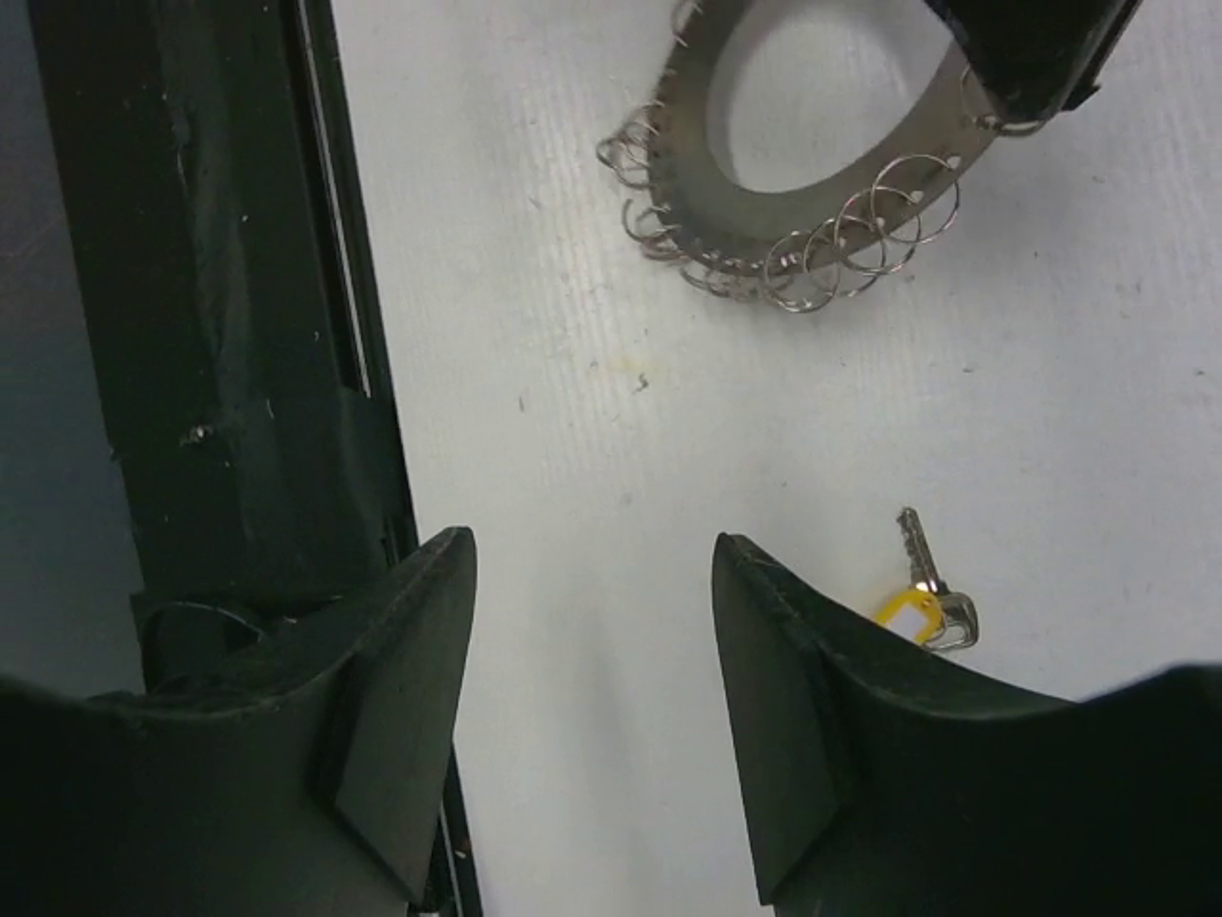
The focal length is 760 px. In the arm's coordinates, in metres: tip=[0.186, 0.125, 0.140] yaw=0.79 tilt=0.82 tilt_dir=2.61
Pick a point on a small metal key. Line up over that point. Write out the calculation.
Small metal key: at (961, 631)
Going straight down, the gripper lands at: (694, 477)
Gap right in the image ≈ 0.097 m
Gap up in the image ≈ -0.052 m
Image right, in the arm's axes = (cos(yaw), sin(yaw)) = (cos(0.79), sin(0.79)) = (0.704, 0.710)
Image up, in the arm's axes = (-sin(yaw), cos(yaw)) = (-0.710, 0.704)
Move = gap right × image right + gap up × image up = 0.097 × (0.704, 0.710) + (-0.052) × (-0.710, 0.704) = (0.105, 0.032) m
Goal = tip + move = (0.186, 0.125) + (0.105, 0.032) = (0.291, 0.157) m
Distance to move = √(0.105² + 0.032²) = 0.110 m
Lined up before the move (within 0.02 m)? 0.110 ≥ 0.02, so no
